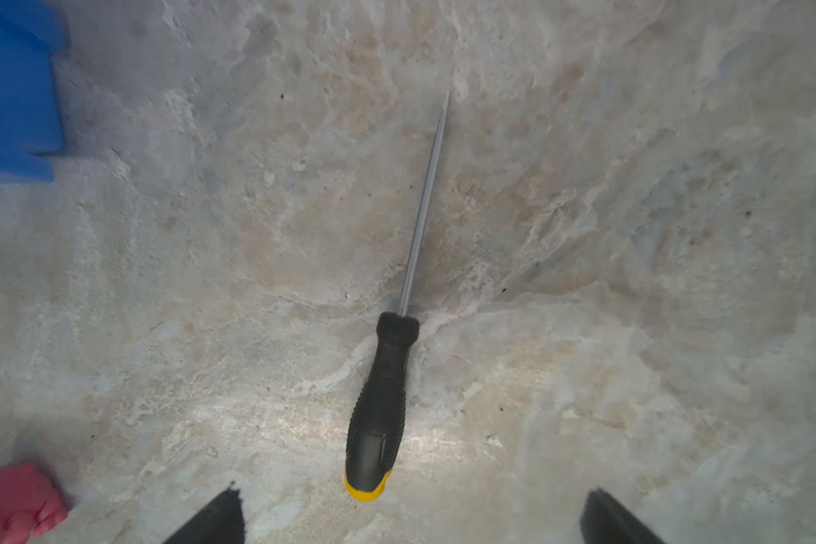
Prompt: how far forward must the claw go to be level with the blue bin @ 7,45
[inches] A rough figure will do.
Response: 5 inches

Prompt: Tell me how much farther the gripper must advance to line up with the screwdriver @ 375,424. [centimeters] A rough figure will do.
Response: 6 centimeters

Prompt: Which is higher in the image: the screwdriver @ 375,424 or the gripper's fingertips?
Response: The screwdriver @ 375,424

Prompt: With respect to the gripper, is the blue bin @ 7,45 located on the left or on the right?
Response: Left

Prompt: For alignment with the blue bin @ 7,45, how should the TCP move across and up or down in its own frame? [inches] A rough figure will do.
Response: 7 inches to the left and 4 inches up

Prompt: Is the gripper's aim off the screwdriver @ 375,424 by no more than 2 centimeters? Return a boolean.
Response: False

